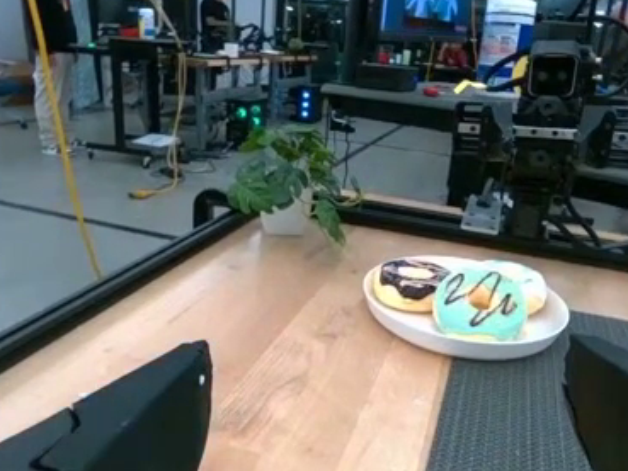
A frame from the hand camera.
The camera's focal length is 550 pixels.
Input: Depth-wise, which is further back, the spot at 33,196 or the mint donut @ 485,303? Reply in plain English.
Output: From the camera's viewpoint, the farther of the spot at 33,196 and the mint donut @ 485,303 is the spot at 33,196.
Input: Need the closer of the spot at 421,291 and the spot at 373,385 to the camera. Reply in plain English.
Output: Of the spot at 373,385 and the spot at 421,291, the one nearer the lens is the spot at 373,385.
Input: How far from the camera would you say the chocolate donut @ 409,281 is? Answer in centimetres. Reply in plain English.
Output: The depth of the chocolate donut @ 409,281 is 52.8 centimetres.
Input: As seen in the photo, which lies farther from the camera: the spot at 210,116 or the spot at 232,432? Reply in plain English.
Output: Measured from the camera, the farther of the spot at 210,116 and the spot at 232,432 is the spot at 210,116.
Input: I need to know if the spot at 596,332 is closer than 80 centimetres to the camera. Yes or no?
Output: Yes.
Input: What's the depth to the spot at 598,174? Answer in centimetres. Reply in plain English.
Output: The spot at 598,174 has a depth from the camera of 96.8 centimetres.
